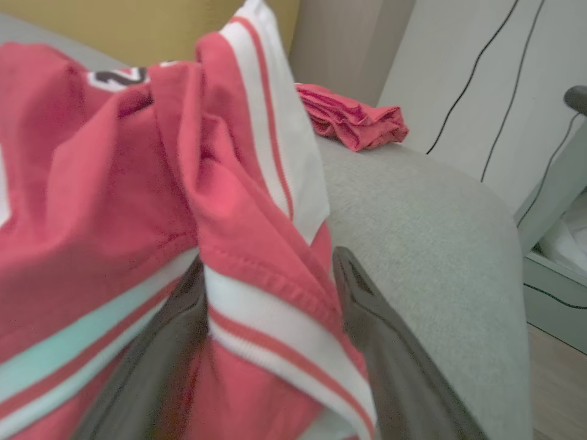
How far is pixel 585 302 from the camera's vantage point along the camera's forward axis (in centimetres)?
80.0

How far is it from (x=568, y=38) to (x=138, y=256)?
38.43 inches

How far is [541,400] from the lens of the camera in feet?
2.104

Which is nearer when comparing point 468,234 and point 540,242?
point 468,234

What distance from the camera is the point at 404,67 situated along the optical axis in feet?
2.858

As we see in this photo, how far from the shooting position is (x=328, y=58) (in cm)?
75.0

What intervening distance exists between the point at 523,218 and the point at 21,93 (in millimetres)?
1036

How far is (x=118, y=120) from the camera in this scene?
84mm

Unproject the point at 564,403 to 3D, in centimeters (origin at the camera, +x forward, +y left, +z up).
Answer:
(65.2, -60.9, -41.1)

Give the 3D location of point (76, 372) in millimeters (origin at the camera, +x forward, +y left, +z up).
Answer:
(67, 54, -38)

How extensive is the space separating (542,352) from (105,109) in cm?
105.7

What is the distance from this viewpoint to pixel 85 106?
9.3 cm

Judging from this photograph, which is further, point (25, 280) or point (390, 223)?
point (390, 223)

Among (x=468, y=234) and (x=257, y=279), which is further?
(x=468, y=234)

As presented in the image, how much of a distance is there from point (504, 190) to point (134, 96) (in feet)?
3.195

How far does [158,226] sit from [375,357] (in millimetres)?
72

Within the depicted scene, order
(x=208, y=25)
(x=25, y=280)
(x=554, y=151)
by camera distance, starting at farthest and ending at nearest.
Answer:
(x=554, y=151) > (x=208, y=25) > (x=25, y=280)

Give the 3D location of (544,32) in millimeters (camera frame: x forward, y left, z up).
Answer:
(693, -567, 426)

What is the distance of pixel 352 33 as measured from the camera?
707 mm

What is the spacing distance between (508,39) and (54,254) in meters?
0.975

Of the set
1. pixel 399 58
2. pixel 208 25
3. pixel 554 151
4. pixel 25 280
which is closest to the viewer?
pixel 25 280

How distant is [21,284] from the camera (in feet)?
0.200

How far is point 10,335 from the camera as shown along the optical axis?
6.1 centimetres
